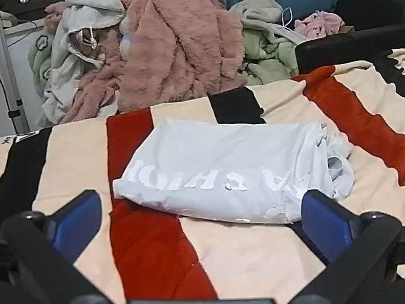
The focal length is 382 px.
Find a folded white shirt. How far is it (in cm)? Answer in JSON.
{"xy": [231, 172], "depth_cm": 46.2}
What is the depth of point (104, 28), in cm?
127.5
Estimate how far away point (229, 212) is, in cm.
42.4
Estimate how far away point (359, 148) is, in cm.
53.8
